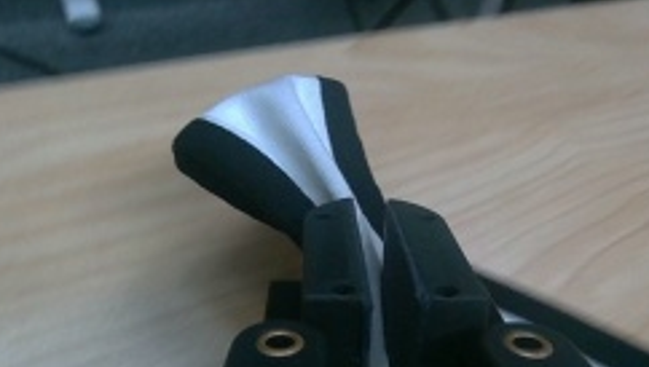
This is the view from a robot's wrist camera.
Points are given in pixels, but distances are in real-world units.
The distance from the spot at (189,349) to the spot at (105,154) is 67 mm.
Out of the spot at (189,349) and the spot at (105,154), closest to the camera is the spot at (189,349).
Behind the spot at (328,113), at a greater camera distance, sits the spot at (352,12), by 1321 mm.
